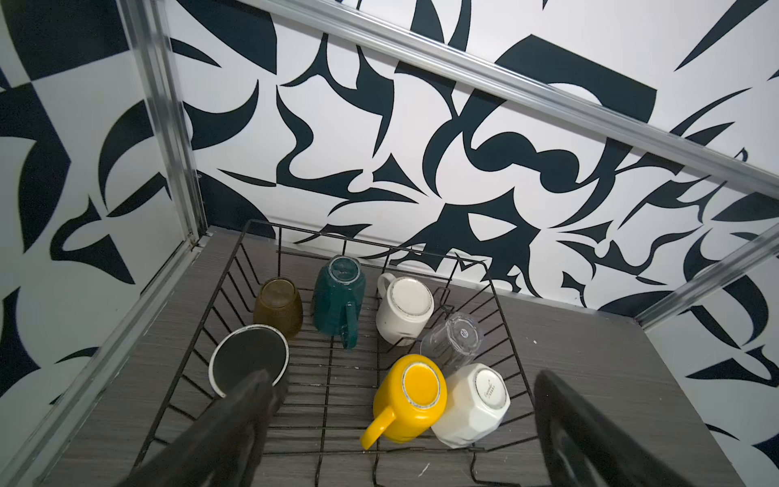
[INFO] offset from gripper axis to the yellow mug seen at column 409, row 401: 0.015 m to the right, 0.220 m down
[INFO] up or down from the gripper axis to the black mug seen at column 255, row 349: down
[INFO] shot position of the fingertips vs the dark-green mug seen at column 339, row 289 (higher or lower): lower
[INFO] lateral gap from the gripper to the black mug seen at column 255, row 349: 0.164 m to the left
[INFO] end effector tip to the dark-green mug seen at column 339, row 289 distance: 0.305 m
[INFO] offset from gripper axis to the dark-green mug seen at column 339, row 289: 0.082 m to the left, 0.153 m down
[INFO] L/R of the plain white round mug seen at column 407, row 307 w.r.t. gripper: right
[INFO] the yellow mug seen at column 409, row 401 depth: 0.319 m
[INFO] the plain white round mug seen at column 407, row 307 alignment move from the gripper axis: 0.016 m to the right, 0.203 m down
